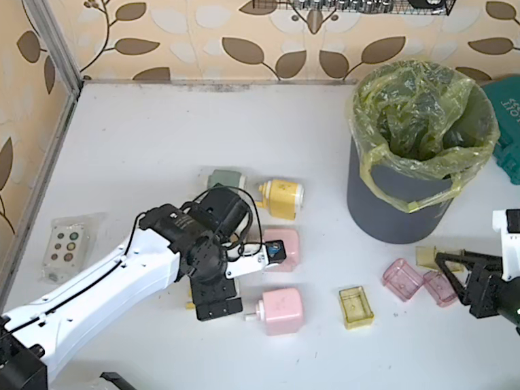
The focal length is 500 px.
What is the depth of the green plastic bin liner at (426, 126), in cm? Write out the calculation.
Opposite edges: (399, 60), (452, 192)
True size ≈ 24.0 cm
Size in pixels = √((452 - 399)² + (192 - 60)²) = 142 px
Depth = focal length · true size / size in pixels = 500 · 24.0 / 142 = 84.5 cm
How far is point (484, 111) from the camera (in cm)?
80.2
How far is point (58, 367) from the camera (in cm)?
44.3
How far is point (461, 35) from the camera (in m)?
1.15
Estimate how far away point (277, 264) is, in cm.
76.3
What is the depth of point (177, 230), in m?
0.59
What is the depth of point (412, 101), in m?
0.85
